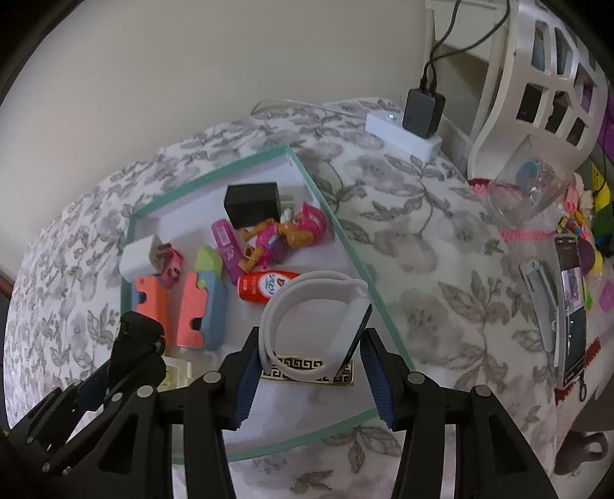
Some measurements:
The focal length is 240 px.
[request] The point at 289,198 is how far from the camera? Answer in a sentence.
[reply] The point at 289,198 has a depth from the camera of 9.4 inches.
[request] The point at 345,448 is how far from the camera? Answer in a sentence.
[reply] The point at 345,448 has a depth from the camera of 5.6 inches.
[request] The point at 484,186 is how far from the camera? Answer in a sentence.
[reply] The point at 484,186 has a depth from the camera of 10.1 inches.
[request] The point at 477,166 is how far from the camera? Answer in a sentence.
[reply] The point at 477,166 has a depth from the camera of 10.0 inches.
